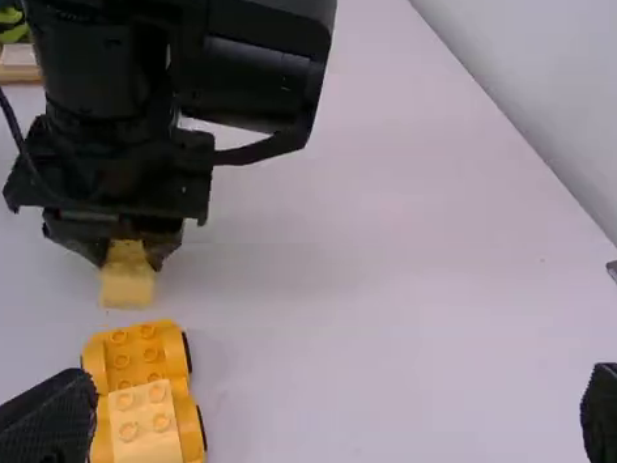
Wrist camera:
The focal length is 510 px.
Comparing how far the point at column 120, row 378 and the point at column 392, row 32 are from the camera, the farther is the point at column 392, row 32.
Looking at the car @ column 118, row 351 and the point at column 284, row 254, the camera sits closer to the car @ column 118, row 351.
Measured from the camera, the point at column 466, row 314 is thirty-nine centimetres away.
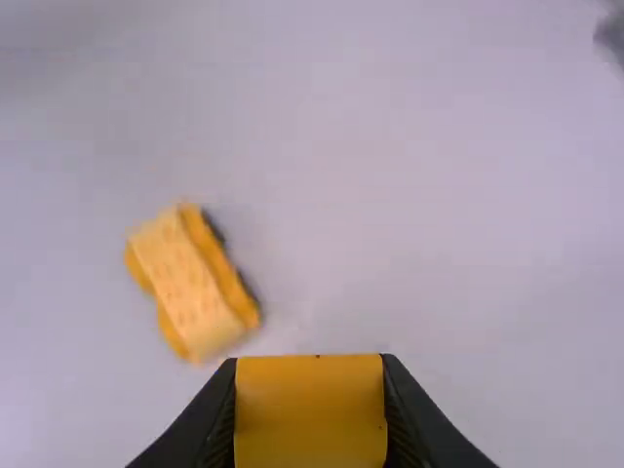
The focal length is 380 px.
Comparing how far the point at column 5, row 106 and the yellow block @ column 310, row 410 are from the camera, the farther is the point at column 5, row 106.
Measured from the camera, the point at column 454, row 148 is twenty-eight centimetres away.
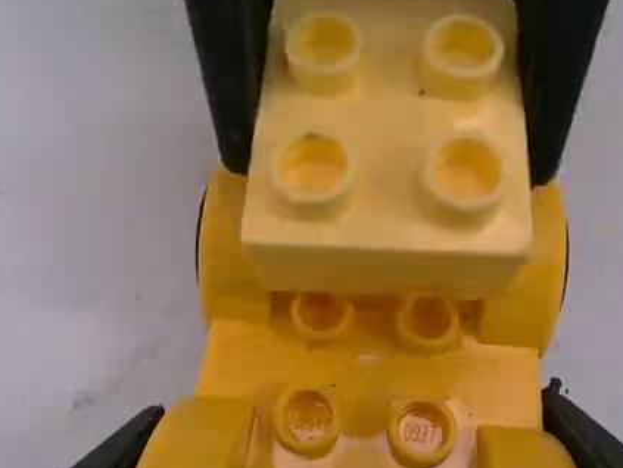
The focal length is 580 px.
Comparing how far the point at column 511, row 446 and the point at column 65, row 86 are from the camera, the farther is the point at column 65, row 86.
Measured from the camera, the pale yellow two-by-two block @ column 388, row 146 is seven centimetres away.
